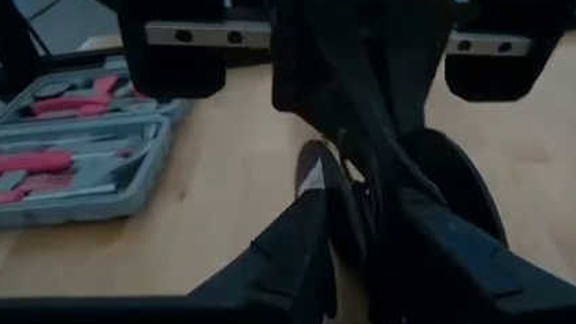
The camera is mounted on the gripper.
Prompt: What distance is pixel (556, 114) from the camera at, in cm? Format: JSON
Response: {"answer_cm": 39.7}

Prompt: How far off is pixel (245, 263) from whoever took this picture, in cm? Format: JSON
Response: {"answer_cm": 7.1}

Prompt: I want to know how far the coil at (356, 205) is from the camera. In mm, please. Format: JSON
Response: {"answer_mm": 109}

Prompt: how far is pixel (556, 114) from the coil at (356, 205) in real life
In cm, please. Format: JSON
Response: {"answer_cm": 37.5}

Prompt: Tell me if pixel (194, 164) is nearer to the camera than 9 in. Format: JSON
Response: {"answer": false}

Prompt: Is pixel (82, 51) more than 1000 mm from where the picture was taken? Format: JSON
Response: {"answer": false}

